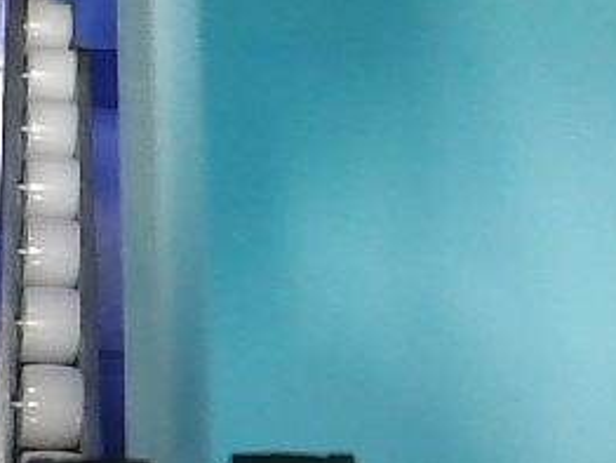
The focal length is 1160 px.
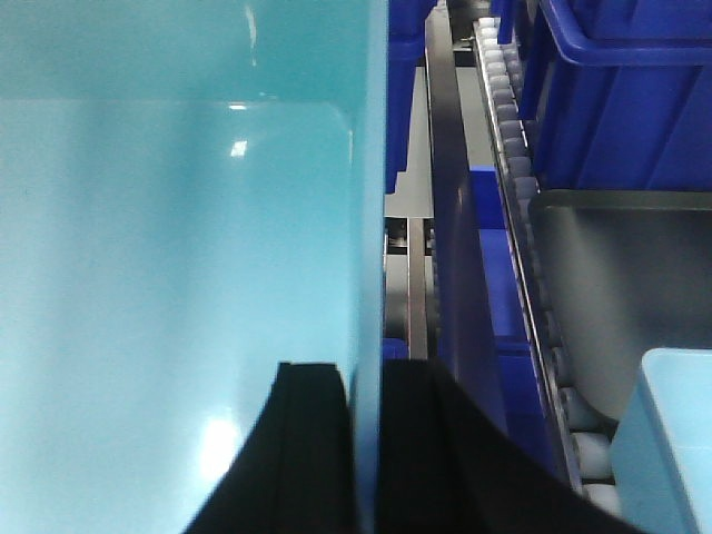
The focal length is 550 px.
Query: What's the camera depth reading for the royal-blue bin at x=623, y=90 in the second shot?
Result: roughly 46.1 centimetres
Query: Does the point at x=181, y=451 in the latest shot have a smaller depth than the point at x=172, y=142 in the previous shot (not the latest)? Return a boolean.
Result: false
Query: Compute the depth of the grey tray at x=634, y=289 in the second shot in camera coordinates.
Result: roughly 45.7 centimetres
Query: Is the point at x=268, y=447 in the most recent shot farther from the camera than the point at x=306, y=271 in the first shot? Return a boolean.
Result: false
